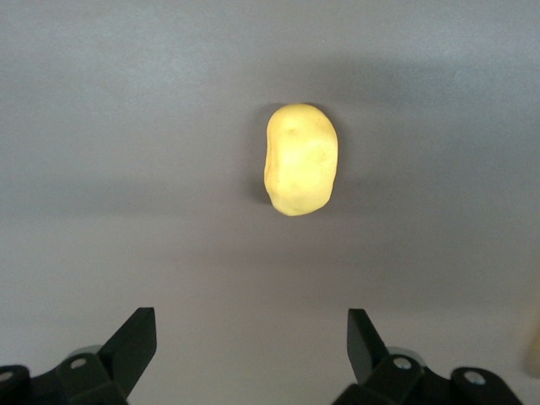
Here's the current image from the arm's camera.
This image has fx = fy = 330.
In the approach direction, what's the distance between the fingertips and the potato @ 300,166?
Approximately 9.0 cm.
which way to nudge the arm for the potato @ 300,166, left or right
The potato @ 300,166? right.
